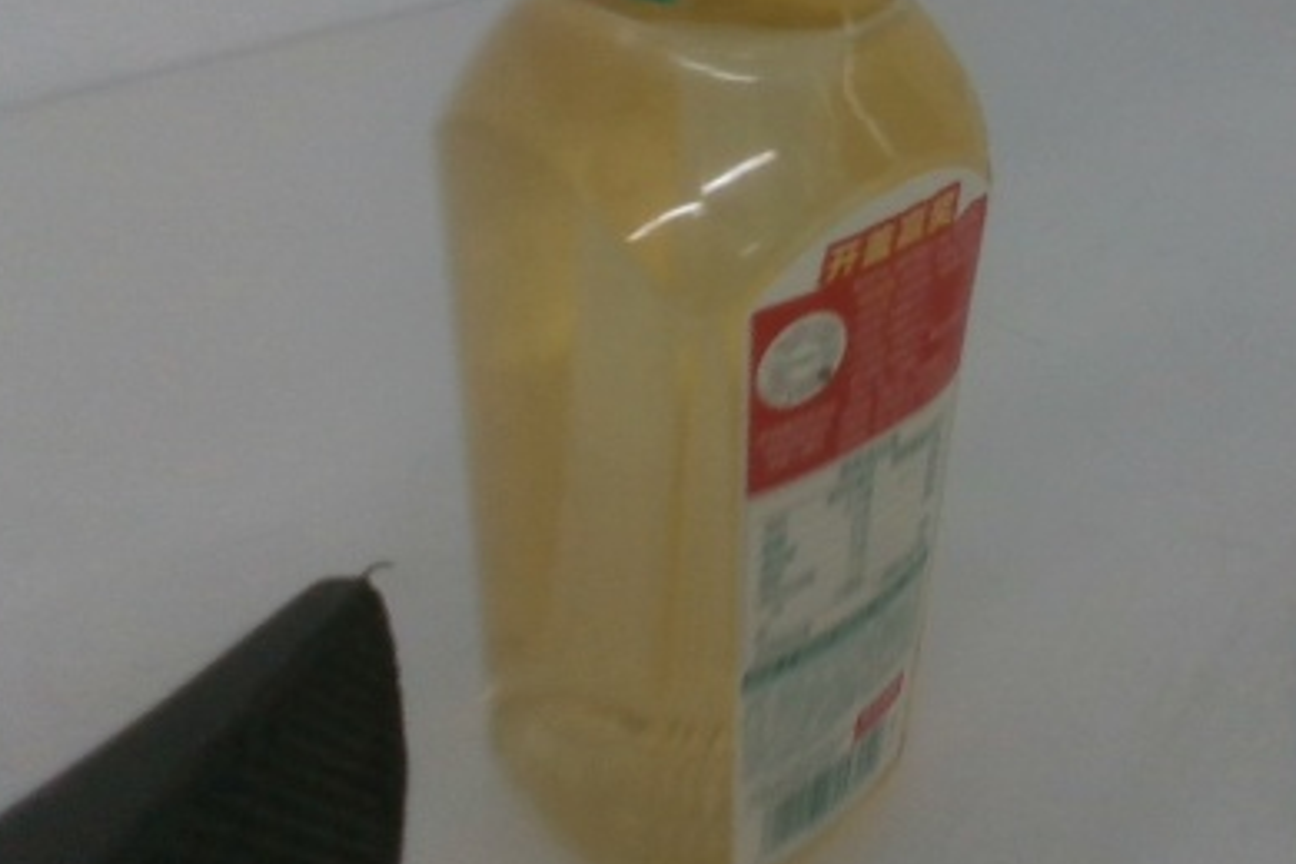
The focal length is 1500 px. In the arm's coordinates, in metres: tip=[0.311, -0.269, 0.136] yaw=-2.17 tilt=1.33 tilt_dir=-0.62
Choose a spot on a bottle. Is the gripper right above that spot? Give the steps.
Bottle: pixel (706, 327)
Spot straight below the gripper: below the image
Error right in the image ~ -0.014 m
Error up in the image ~ 0.051 m
Image right, in the arm's axes = (cos(yaw), sin(yaw)) = (cos(-2.17), sin(-2.17)) = (-0.564, -0.826)
Image up, in the arm's axes = (-sin(yaw), cos(yaw)) = (0.826, -0.564)
Move = error right * image right + error up * image up = -0.014 * (-0.564, -0.826) + 0.051 * (0.826, -0.564) = (0.050, -0.017) m
Goal = tip + move = (0.311, -0.269) + (0.050, -0.017) = (0.361, -0.286) m
Distance to move = sqrt(0.050**2 + (-0.017)**2) = 0.053 m
Lined up (within 0.02 m)? 0.053 >= 0.02, so no
